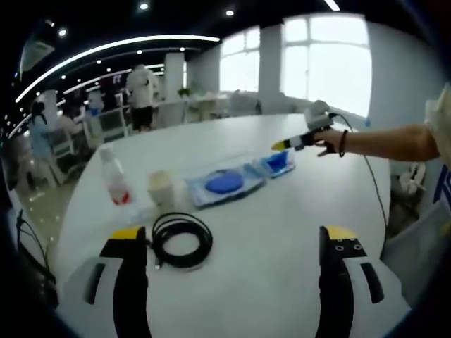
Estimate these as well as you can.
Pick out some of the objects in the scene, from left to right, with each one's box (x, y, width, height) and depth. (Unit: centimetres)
- white chair: [97, 107, 31, 36]; 156.6 cm
- clear plastic bottle: [99, 145, 33, 61]; 21.7 cm
- beige paper cup: [147, 170, 27, 43]; 26.1 cm
- coiled black cable: [148, 213, 65, 55]; 25.8 cm
- green potted plant: [178, 87, 12, 11]; 307.8 cm
- blue white wipes pack: [185, 163, 81, 45]; 37.5 cm
- blue plastic packet: [260, 149, 35, 29]; 47.2 cm

